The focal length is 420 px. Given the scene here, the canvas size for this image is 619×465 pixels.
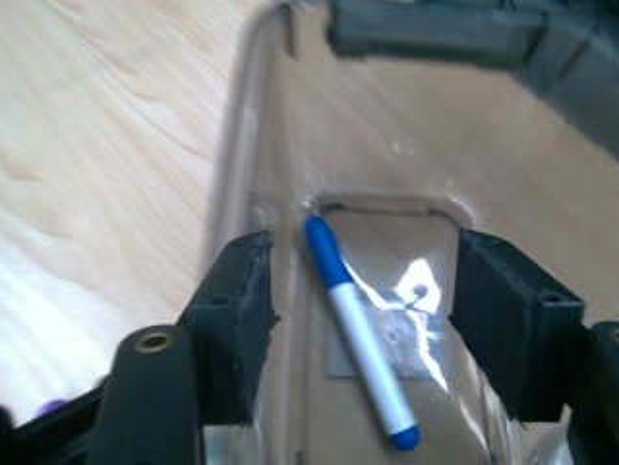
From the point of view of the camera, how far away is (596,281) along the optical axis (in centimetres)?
23.8

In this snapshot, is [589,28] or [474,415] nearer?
[589,28]

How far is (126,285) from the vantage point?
0.25m

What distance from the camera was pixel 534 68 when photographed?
194 mm

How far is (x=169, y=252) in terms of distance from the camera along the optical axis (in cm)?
26.2

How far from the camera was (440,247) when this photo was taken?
0.888 feet

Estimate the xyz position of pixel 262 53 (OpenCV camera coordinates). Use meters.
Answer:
(-0.018, -0.070, 0.164)

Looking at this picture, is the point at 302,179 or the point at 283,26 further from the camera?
the point at 302,179

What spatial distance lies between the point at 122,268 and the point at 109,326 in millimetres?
35

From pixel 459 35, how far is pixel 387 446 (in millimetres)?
206

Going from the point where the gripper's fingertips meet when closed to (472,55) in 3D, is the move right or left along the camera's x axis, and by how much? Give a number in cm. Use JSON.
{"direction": "right", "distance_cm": 6.4}

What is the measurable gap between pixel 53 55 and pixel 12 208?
134mm

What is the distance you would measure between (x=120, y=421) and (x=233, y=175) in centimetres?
9.4

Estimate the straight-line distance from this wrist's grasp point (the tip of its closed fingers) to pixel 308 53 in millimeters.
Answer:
122

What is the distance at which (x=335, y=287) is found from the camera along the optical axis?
0.24 meters

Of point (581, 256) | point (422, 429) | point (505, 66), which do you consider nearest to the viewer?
point (505, 66)

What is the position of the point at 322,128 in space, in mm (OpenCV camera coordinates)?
(8, -63, 254)

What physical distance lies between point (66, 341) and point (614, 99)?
29.2cm

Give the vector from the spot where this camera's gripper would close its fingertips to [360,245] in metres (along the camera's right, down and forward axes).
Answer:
(0.019, 0.001, 0.157)

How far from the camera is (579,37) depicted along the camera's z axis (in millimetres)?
176

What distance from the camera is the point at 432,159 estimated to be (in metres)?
0.27

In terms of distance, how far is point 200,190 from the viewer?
28.2 centimetres

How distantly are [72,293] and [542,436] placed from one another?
0.903ft

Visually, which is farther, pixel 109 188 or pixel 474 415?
pixel 109 188

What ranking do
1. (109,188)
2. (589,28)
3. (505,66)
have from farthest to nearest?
(109,188), (505,66), (589,28)

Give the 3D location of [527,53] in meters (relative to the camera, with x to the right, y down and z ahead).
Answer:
(0.101, -0.083, 0.190)

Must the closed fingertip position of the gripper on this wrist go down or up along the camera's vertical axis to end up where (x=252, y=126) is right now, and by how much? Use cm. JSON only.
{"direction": "up", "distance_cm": 4.3}
